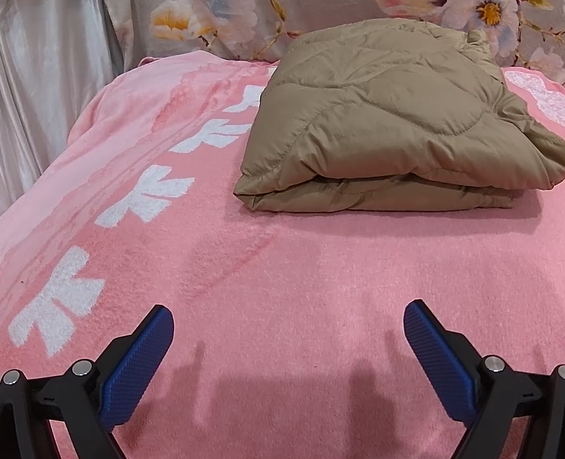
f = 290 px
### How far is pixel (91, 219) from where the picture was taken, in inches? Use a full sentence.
The distance between the lens and pixel (91, 219) is 10.8 inches.

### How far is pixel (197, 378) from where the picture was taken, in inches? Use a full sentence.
The distance between the lens and pixel (197, 378) is 5.5 inches.

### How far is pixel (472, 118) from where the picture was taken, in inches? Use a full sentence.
The distance between the lens and pixel (472, 118) is 6.2 inches.

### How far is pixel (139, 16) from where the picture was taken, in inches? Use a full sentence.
The distance between the lens and pixel (139, 16) is 21.3 inches.

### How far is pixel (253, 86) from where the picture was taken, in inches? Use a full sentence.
The distance between the lens and pixel (253, 86) is 21.0 inches.

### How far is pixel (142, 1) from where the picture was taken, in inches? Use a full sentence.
The distance between the lens and pixel (142, 1) is 20.1 inches.

